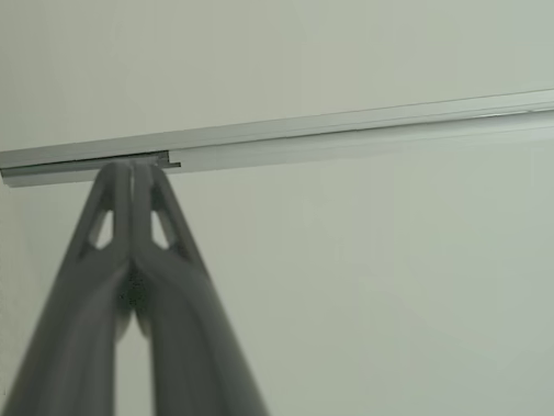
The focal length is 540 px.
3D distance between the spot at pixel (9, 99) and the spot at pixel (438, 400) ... 80 centimeters
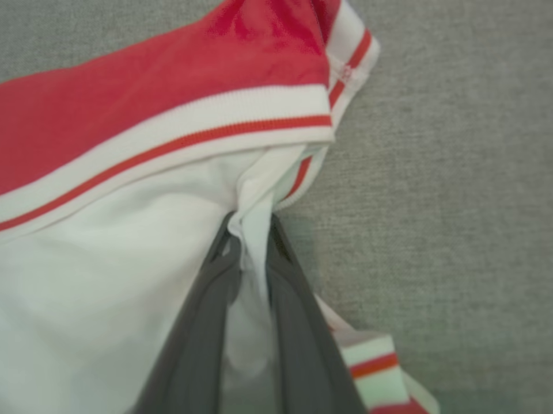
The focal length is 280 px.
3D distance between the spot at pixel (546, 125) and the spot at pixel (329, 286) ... 9 centimeters
